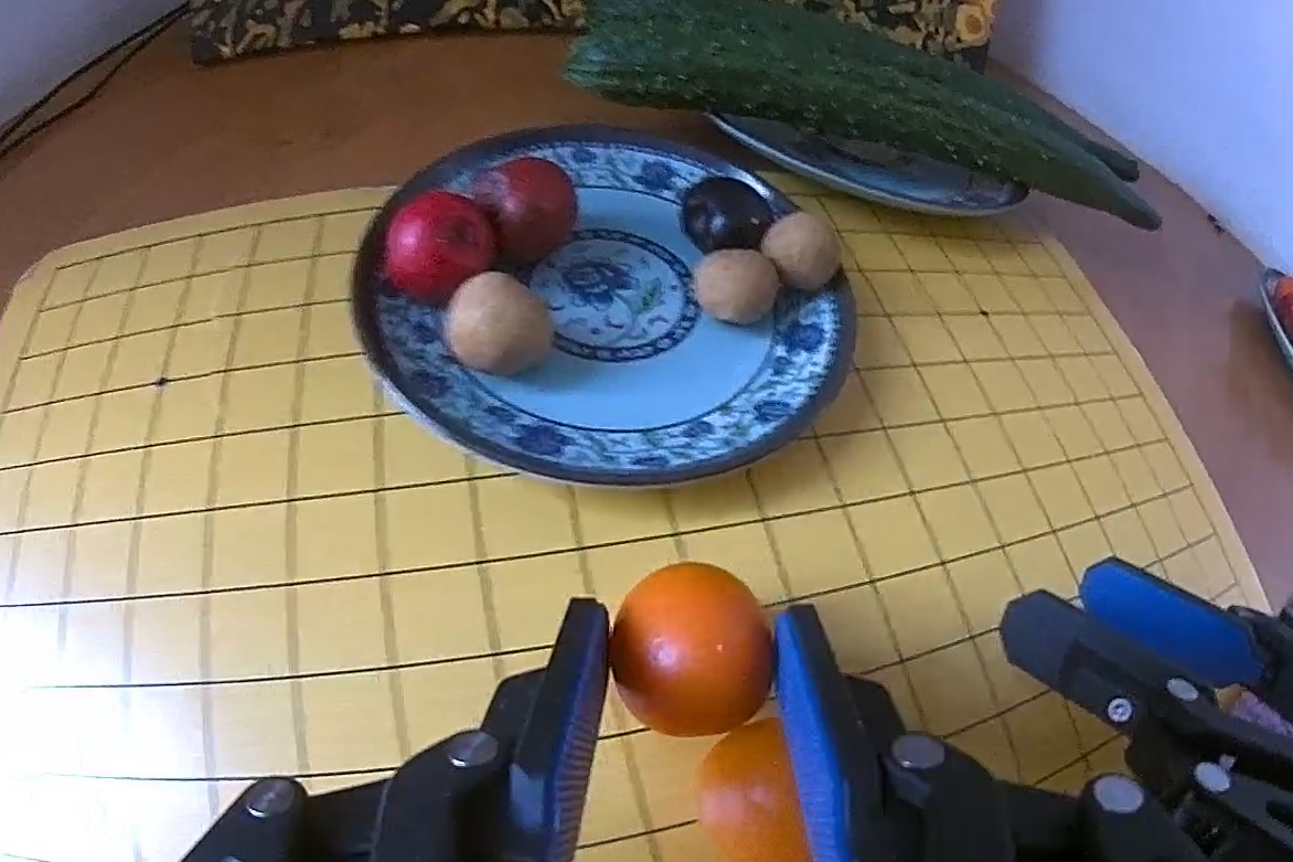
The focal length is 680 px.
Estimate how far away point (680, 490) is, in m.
0.171
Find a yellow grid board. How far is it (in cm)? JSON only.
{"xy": [226, 572], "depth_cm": 13.2}
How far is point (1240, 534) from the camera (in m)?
0.213
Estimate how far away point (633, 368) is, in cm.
18.4
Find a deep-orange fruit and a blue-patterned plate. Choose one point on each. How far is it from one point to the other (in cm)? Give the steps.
Deep-orange fruit: at (692, 651), depth: about 11.1 cm
Blue-patterned plate: at (649, 393), depth: about 18.1 cm
Difference in the image plane: about 5.0 cm
Depth difference = 18.1 - 11.1 = 7.0 cm
Total distance = sqrt(difference in the image plane^2 + depth difference^2) = sqrt(5.0^2 + 7.0^2) = 8.6 cm
